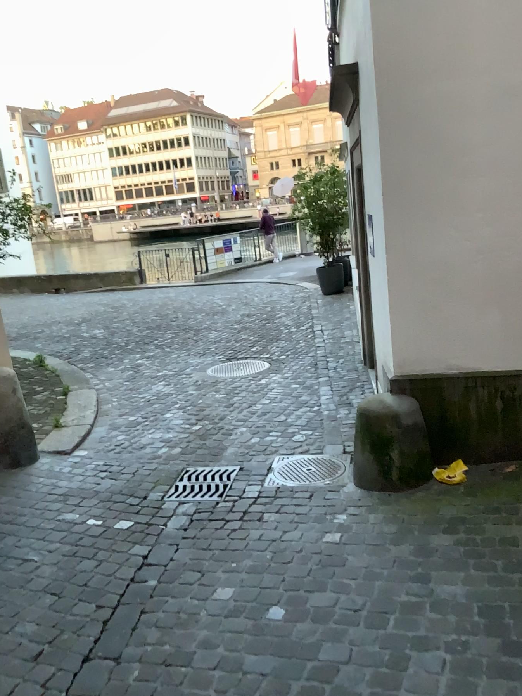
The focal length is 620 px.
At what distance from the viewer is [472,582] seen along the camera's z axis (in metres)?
2.45

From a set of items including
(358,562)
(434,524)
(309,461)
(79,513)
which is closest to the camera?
(358,562)

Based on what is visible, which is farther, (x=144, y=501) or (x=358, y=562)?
(x=144, y=501)

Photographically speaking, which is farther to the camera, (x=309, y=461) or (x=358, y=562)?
(x=309, y=461)

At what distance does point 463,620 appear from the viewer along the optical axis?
2.23m

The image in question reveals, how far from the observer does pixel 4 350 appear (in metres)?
4.40

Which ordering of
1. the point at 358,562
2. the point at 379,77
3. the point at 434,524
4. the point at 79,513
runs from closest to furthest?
the point at 358,562 → the point at 434,524 → the point at 379,77 → the point at 79,513

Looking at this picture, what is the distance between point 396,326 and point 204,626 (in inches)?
75.5

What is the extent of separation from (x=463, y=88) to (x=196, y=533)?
2.69m

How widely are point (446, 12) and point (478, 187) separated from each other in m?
0.89

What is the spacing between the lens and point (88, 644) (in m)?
2.41

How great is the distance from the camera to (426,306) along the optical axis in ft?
11.5

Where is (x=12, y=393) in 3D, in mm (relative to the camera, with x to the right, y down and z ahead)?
(-1748, 323, 4358)

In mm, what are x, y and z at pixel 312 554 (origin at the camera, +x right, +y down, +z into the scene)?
(237, 945, 2869)

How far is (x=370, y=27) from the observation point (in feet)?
10.6

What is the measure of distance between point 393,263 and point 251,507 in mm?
1590

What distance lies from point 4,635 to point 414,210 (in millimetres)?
2804

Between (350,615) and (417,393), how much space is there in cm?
158

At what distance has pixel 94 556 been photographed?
3.07 m

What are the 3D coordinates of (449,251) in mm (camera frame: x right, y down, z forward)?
(1034, -531, 3399)

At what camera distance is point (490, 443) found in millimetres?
3580

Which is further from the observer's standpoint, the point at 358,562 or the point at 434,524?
the point at 434,524

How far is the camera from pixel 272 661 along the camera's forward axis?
7.10 ft
